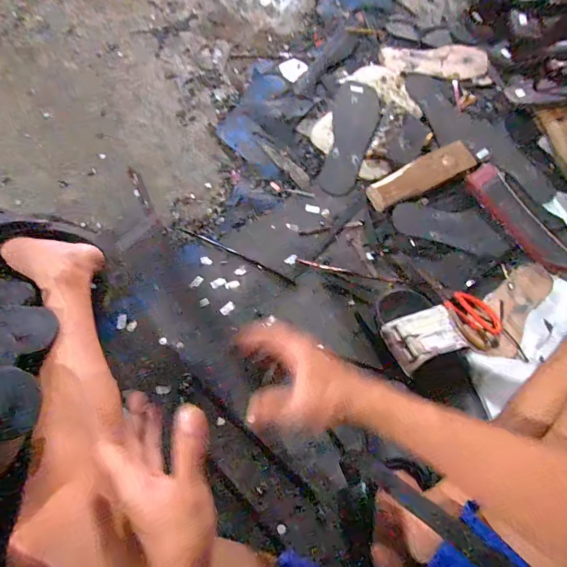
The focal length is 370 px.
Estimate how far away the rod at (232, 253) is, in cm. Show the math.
Edges: (179, 227), (296, 284)
Physical span ≈ 23.2 cm
Span in pixels = sqrt((296 - 179)^2 + (284 - 227)^2) = 130 px
Depth = focal length * physical span / span in pixels = 370 * 23.2 / 130 = 66.0 cm
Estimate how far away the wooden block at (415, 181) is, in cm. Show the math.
Edges: (370, 202), (470, 150)
Physical span ≈ 21.3 cm
Span in pixels = sqrt((470 - 370)^2 + (202 - 150)^2) = 113 px
Depth = focal length * physical span / span in pixels = 370 * 21.3 / 113 = 69.7 cm
